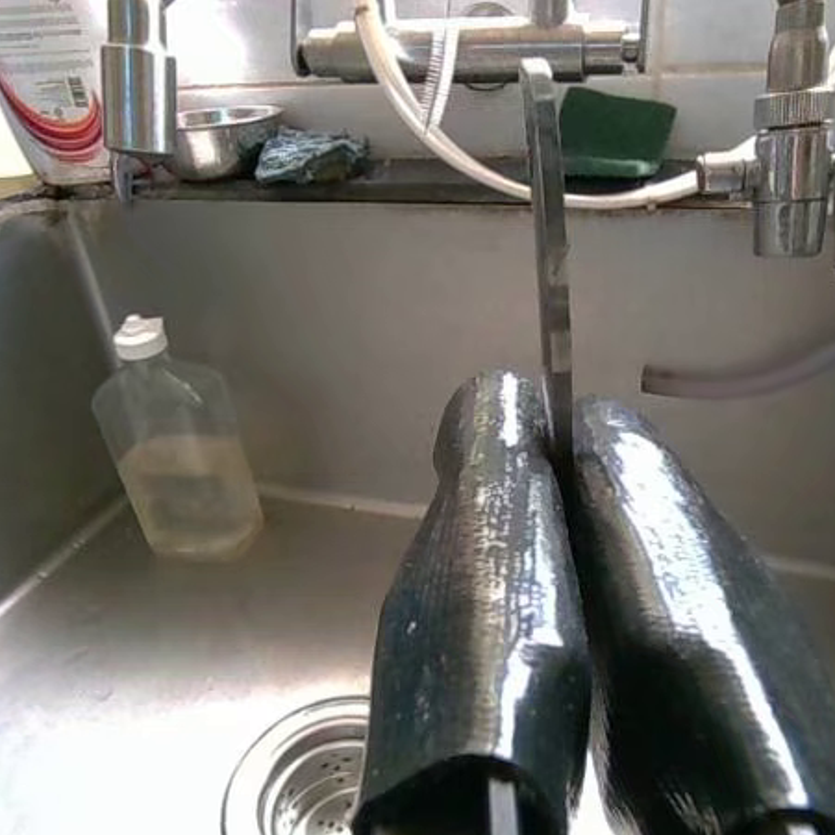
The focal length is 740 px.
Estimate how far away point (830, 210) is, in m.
0.244
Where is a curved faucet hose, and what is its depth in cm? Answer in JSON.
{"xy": [373, 34], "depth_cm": 37.7}
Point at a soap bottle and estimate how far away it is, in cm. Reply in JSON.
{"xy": [163, 410], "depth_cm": 47.0}
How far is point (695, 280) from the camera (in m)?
0.394
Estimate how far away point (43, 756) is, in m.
0.395
